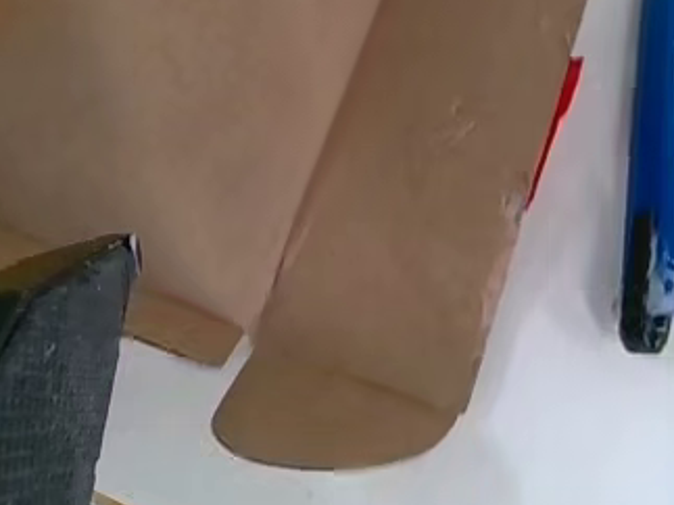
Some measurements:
[request] Give the depth of the red tape at [562, 113] relative to the camera. Roughly is fine. Say it as you would aloud.
[reply] twenty-three centimetres
[request] Out of the point at [399, 86] and the point at [36, 224], which is closer in?
[reply] the point at [36, 224]
[request] Kindly provide the distance between the red tape at [562, 113] and the point at [115, 11]. Roughly is fine. Say it as you would aloud.
[reply] twelve centimetres
[request] I'd like to know the distance between the point at [399, 86] and the point at [280, 23]. Roughly is fine. Say it as you would aloud.
[reply] four centimetres
[request] Tell me the distance from the viewpoint to the point at [503, 293]. Roughly is fine. Say it as you would aloud.
[reply] twenty-two centimetres
[request] Need depth of the point at [115, 11] from the camera. Roughly is fine. Say it as you would aloud.
[reply] twenty centimetres
